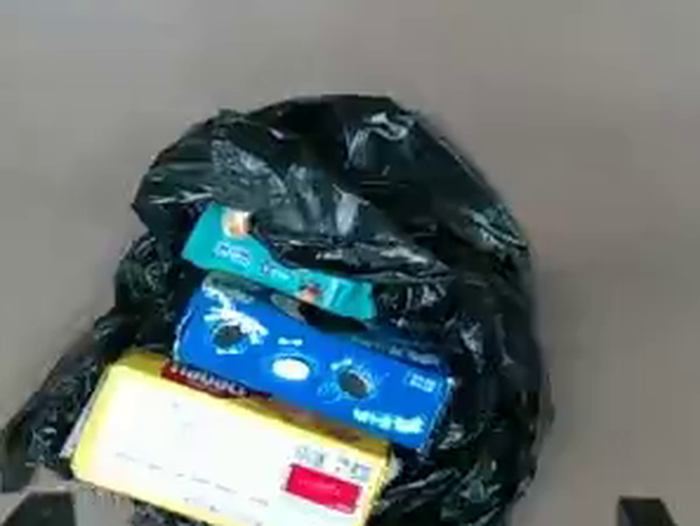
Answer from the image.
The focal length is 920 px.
Q: What is the true length of the blue packet at x=314, y=366, not its size in pixels?
A: around 0.177 m
Q: Any idea how far the blue packet at x=314, y=366 is from the black bag at x=472, y=402?
A: Around 0.120 m, point to point.
Q: From the small teal-green packet at x=267, y=265, how far is the yellow-orange packet at x=234, y=458?
A: Straight line: 0.156 m.
